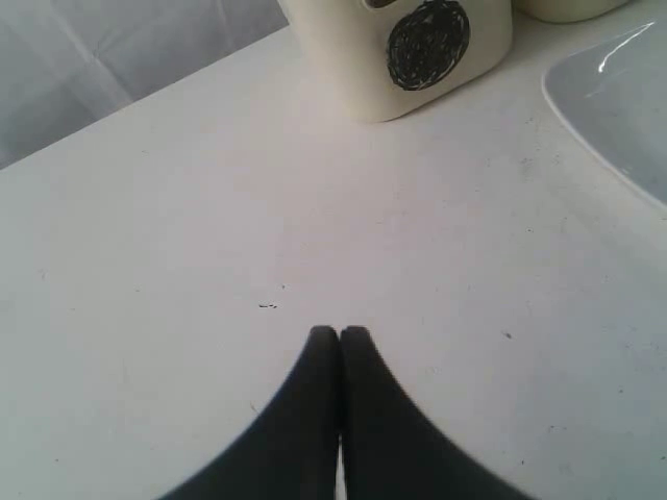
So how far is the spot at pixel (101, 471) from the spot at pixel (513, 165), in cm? 31.1 centimeters.
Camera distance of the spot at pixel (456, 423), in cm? 23.6 centimeters.
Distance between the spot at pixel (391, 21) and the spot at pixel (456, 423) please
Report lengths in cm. 26.8 centimeters.
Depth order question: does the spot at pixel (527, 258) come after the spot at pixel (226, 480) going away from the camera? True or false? True.
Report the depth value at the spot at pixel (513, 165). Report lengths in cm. 34.3 centimeters.
